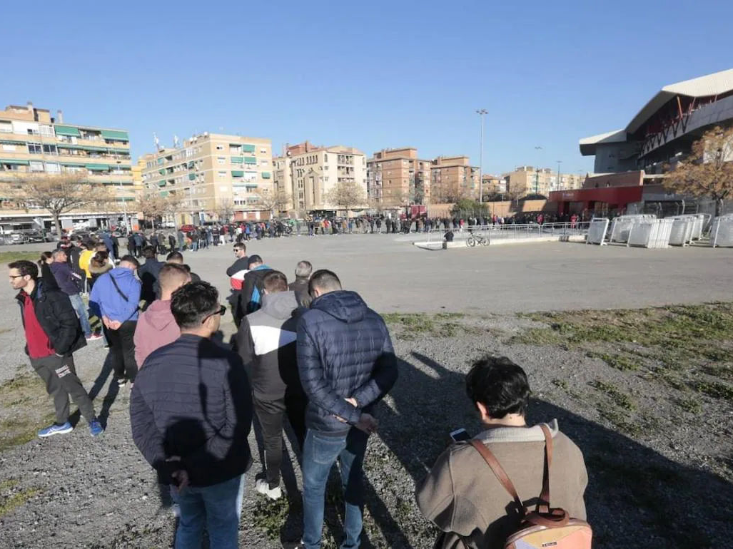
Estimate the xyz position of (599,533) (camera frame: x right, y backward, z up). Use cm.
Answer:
(161, -264, -179)

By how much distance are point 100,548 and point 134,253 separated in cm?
2120

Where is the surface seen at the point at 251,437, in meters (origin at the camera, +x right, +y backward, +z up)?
(-1.15, -3.93, -1.64)

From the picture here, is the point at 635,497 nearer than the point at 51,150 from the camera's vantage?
Yes

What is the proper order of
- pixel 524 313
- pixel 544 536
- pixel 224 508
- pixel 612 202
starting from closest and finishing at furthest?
pixel 544 536, pixel 224 508, pixel 524 313, pixel 612 202

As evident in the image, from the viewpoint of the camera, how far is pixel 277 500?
3.10 metres

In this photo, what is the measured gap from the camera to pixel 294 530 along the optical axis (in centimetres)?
280

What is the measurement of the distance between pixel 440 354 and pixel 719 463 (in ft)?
10.9

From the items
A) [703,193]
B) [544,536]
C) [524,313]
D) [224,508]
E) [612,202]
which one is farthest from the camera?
[612,202]

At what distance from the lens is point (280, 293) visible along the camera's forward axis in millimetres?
2901

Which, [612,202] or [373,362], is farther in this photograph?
[612,202]

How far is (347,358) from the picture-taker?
229 cm

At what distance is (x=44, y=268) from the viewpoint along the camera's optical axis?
585 cm

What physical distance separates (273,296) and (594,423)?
3550 mm

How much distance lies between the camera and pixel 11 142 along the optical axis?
177 ft

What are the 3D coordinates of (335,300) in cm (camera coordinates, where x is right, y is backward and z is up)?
(-18, -229, -15)

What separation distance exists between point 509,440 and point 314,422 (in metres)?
1.32

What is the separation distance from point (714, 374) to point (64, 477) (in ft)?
24.2

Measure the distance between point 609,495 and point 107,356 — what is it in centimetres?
684

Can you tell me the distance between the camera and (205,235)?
27.4 m

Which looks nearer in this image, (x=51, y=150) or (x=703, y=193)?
(x=703, y=193)

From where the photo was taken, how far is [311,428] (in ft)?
7.80

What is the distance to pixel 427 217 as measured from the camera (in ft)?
169
